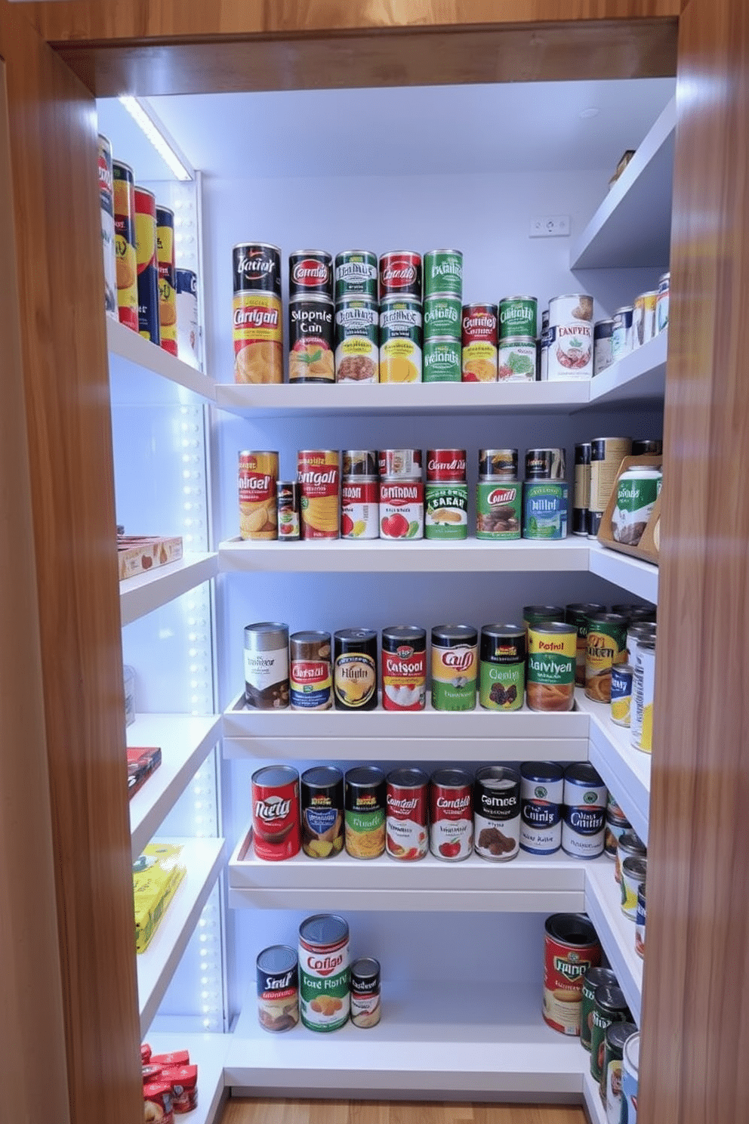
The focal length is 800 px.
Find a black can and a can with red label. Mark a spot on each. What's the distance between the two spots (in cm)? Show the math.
Black can: pixel (322, 812), depth ≈ 91.7 cm
Can with red label: pixel (276, 813), depth ≈ 91.0 cm
Offset in the image plane ≈ 5.2 cm
Depth offset = 91.7 - 91.0 = 0.7 cm
Distance = √(offset in the image plane² + depth offset²) = √(5.2² + 0.7²) = 5.2 cm
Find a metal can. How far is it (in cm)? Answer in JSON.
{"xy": [567, 968], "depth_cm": 97.0}
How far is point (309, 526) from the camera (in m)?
0.908
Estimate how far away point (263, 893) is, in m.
0.912
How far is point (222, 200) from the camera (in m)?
0.983
